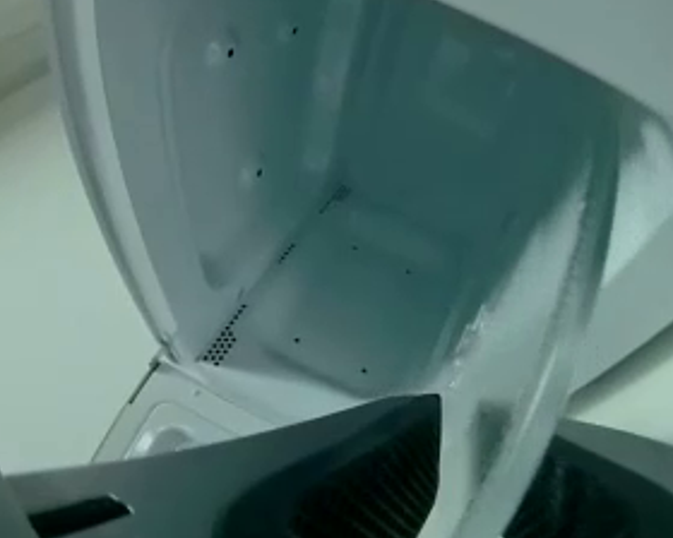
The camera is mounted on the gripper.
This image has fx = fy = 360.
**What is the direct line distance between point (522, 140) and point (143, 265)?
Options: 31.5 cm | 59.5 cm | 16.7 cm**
31.5 cm

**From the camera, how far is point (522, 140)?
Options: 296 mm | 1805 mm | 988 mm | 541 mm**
296 mm

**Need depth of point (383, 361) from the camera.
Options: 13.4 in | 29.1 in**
13.4 in

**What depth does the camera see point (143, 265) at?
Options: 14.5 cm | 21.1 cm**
21.1 cm

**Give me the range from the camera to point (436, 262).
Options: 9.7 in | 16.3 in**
16.3 in

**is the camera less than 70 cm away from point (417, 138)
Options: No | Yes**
Yes

